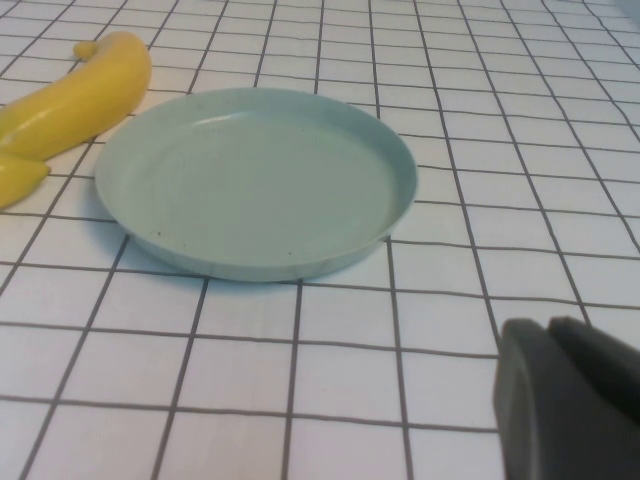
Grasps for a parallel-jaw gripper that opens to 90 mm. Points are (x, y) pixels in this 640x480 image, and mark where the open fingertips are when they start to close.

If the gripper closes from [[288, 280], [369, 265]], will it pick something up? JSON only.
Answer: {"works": false, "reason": "too_narrow"}

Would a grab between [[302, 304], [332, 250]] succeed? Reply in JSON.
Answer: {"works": false, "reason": "off_balance"}

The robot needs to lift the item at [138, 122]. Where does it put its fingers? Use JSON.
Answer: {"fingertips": [[93, 251], [153, 225]]}

